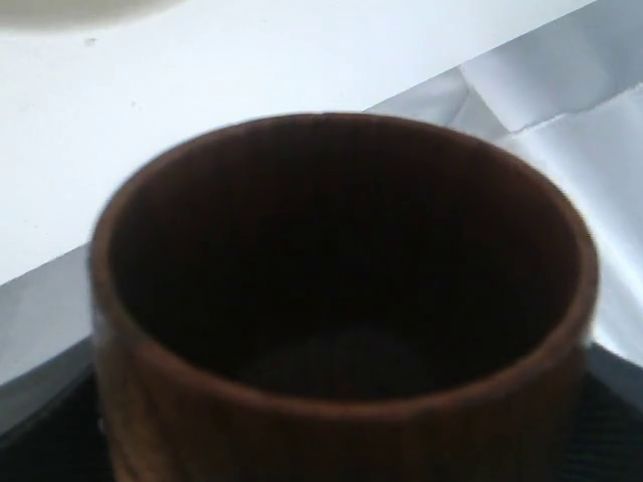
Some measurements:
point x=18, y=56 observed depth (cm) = 21.3
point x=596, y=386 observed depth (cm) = 7.5
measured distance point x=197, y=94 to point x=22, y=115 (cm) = 9.7
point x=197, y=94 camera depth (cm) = 30.9
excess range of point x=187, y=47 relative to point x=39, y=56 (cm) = 4.3
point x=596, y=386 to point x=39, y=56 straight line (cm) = 23.9
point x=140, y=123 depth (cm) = 30.7
